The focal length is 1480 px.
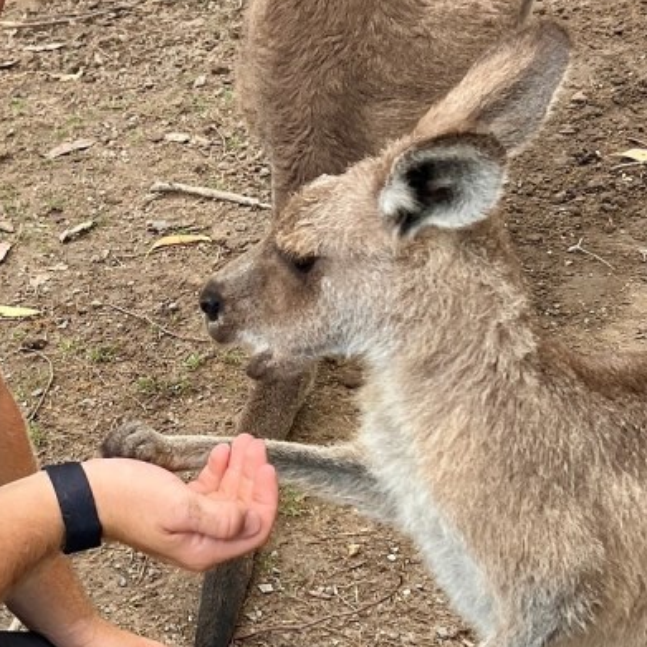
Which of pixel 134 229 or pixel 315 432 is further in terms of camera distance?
pixel 134 229

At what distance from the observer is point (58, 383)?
11.3ft

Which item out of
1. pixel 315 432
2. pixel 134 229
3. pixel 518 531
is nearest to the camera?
pixel 518 531

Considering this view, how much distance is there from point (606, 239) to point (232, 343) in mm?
1698

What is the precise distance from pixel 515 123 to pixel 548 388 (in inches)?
15.8

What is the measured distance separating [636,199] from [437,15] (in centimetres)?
84

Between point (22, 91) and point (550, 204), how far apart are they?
5.54 ft

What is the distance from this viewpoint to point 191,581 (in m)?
2.95

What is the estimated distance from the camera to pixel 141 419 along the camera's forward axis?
3354 millimetres

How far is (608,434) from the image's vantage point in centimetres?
227

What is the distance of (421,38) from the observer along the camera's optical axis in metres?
3.55

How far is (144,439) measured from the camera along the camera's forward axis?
7.94 ft

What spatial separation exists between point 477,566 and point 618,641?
236 mm

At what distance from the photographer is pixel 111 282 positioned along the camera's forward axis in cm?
377

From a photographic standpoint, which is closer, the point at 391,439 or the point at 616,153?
the point at 391,439

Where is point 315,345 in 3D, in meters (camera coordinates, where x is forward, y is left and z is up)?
(2.42, 0.01, -0.03)

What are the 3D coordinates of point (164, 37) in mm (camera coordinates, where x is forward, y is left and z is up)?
(4868, 525, 948)

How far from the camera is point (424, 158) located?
7.04 feet

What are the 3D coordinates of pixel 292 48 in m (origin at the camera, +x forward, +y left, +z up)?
(3.52, 0.08, 0.65)

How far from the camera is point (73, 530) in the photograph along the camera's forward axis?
1.74 m

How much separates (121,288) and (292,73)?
72cm

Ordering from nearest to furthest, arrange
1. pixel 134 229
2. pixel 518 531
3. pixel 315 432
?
pixel 518 531 → pixel 315 432 → pixel 134 229

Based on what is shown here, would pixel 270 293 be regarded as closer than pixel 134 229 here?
Yes
